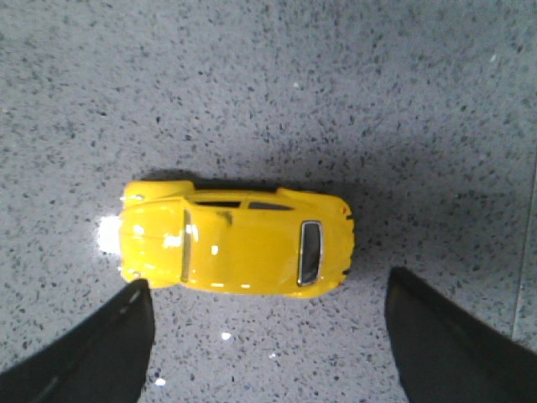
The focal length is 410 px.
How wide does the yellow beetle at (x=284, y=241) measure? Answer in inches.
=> 1.7 inches
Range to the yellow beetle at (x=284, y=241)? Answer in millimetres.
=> Close to 163 millimetres.
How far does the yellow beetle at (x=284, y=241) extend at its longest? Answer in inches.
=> I make the yellow beetle at (x=284, y=241) about 4.0 inches.
